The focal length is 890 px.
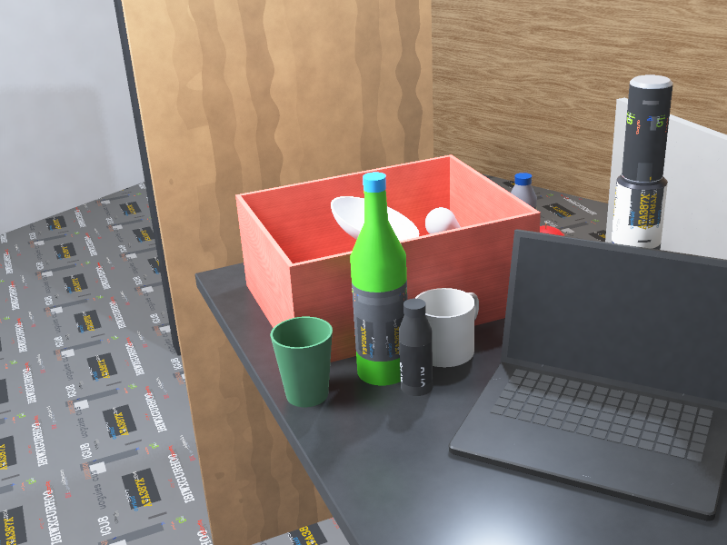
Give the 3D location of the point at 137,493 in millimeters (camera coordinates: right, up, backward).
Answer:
(-620, -607, -2440)

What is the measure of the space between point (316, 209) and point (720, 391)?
71.7 cm

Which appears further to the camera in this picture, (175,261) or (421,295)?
(175,261)

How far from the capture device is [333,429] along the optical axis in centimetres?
117.3

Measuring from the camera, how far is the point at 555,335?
4.042ft

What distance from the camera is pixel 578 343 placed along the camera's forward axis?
1220 mm

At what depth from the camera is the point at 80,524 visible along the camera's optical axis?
234.1 cm

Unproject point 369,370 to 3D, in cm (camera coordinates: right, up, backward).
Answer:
(0.8, -13.8, -125.3)

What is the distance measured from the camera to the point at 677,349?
1.162m

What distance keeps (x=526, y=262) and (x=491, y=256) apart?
12.3 centimetres

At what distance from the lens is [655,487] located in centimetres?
102.5

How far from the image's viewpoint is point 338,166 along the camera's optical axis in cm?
191.4

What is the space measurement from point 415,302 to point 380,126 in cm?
80.7

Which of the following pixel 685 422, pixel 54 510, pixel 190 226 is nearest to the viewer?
pixel 685 422

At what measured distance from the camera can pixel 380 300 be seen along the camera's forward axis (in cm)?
119.6

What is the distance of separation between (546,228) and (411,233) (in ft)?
0.861

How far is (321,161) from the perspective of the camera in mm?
1892

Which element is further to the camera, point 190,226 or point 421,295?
point 190,226

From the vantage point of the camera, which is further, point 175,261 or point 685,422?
point 175,261

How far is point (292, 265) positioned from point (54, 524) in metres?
1.489

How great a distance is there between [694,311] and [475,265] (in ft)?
1.089

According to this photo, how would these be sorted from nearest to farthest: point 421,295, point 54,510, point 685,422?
point 685,422 < point 421,295 < point 54,510

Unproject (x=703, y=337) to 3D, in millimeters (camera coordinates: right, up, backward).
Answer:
(438, -84, -1145)
